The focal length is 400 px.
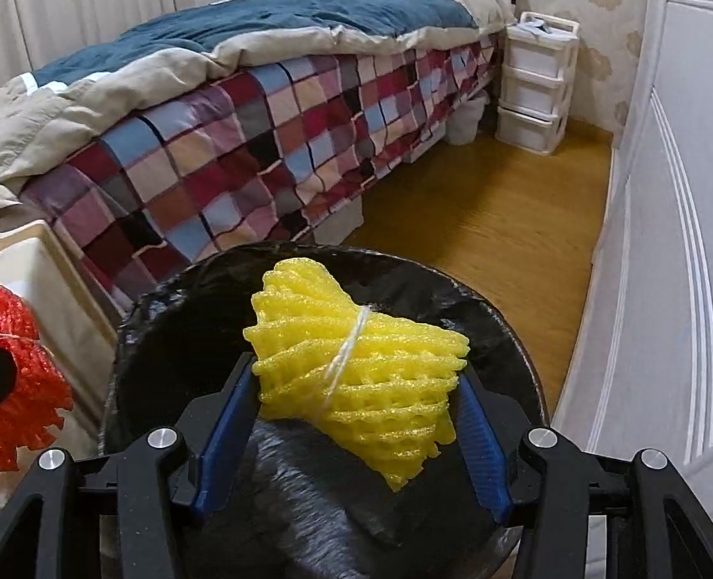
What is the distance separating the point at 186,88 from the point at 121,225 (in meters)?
0.213

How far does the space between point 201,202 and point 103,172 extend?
165 millimetres

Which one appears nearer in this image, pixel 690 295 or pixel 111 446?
pixel 111 446

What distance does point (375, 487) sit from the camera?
0.270 meters

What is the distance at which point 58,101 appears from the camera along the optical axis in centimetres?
34.2

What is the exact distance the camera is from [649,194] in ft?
1.752

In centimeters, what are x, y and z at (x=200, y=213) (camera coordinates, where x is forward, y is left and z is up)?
(54.7, 23.0, 11.1)

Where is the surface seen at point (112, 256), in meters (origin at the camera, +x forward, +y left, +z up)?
(0.447, 0.318, 0.039)

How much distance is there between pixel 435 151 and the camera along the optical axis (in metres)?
1.502

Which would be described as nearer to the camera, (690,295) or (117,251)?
(690,295)

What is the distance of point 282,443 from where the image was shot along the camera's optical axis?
30.2 cm

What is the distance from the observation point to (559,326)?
3.012 feet

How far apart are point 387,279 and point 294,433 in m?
0.145

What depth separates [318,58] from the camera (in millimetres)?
637

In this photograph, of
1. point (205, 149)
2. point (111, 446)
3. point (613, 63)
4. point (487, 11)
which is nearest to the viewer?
point (111, 446)

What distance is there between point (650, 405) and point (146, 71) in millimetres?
675

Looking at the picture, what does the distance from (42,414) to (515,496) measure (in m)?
0.163

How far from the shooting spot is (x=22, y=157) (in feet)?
1.027

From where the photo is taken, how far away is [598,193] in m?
1.289

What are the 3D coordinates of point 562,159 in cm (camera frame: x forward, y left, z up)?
(145.1, -87.6, 53.6)

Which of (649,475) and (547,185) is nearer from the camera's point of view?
(649,475)

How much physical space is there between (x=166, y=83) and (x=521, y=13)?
1.658m

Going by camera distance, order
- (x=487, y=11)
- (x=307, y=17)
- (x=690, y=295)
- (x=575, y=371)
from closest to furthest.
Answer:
(x=690, y=295) < (x=307, y=17) < (x=575, y=371) < (x=487, y=11)
